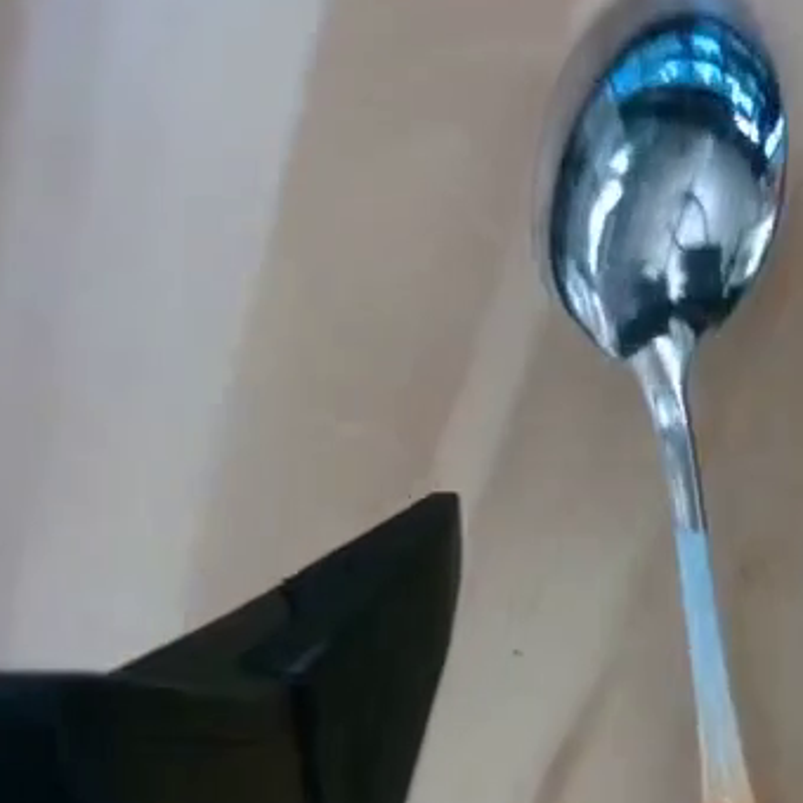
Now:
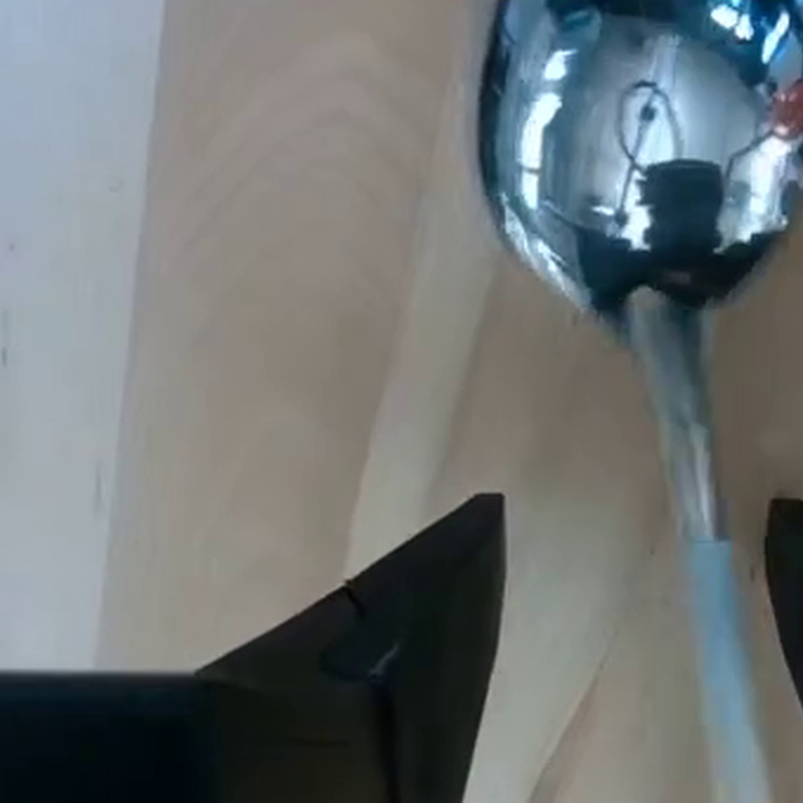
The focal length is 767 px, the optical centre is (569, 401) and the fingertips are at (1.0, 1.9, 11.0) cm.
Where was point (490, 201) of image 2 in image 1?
[554, 267]
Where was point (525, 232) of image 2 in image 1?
[585, 292]
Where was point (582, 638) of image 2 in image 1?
[593, 631]
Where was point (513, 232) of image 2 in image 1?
[573, 292]
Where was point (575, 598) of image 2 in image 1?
[590, 597]
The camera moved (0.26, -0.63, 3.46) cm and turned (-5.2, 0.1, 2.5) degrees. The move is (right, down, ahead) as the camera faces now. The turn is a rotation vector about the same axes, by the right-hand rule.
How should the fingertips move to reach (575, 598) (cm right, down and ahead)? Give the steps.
Same point in image 1: (590, 597)
Lens distortion: small
With the camera's turn undone = (590, 597) rotated by (5.2, -0.1, -2.5) degrees = (595, 523)
Shift in y = 523 - 598 = -75 px
Pixels from centre = 523 - 401 = 122 px
Depth = (focal length · move down - pixels from centre · move ahead) / shift = (767 · (-0.63) - 122 · 3.46) / (-75) = (-483.21 - 422.12) / (-75) = -905.33 / (-75) = 12.1 cm
Right of the camera = (x - centre x) · depth / focal length = (575 - 569) · 12.1 / 767 = 0.1 cm
Down from the camera = (y - centre y) · depth / focal length = (598 - 401) · 12.1 / 767 = 3.1 cm
From the fingertips = (right, down, depth) - fingertips = (0.1, 3.1, 12.1) - (1.0, 1.9, 11.0) = (-0.9, 1.2, 1.1) cm
Between the fingers? maybe
